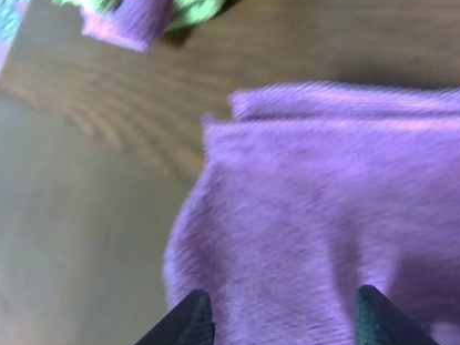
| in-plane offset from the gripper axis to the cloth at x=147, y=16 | Left: 83 mm, up: 73 mm |
